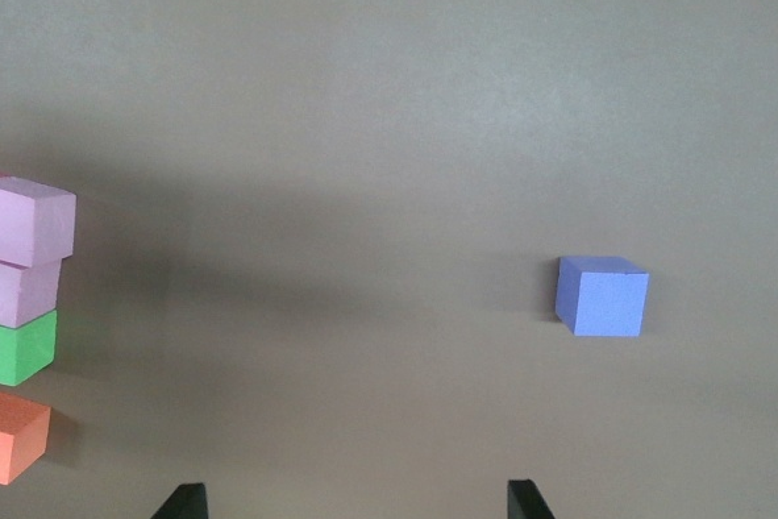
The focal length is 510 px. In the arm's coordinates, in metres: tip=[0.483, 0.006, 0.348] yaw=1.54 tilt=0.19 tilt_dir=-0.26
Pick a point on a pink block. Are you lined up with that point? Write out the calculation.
Pink block: pixel (19, 218)
Spot straight below the gripper: (392, 258)
Offset right in the picture: about -0.321 m
Offset up in the picture: about 0.050 m
Picture right, in the arm's axes = (cos(yaw), sin(yaw)) = (cos(1.54), sin(1.54)) = (0.031, 1.000)
Picture up, in the arm's axes = (-sin(yaw), cos(yaw)) = (-1.000, 0.031)
Move = offset right * picture right + offset up * picture up = -0.321 * (0.031, 1.000) + 0.050 * (-1.000, 0.031) = (-0.060, -0.319) m
Target = tip + move = (0.483, 0.006) + (-0.060, -0.319) = (0.423, -0.313) m
Length of the move = sqrt((-0.060)^2 + (-0.319)^2) = 0.325 m
Lined up (within 0.02 m)? 0.325 >= 0.02, so no
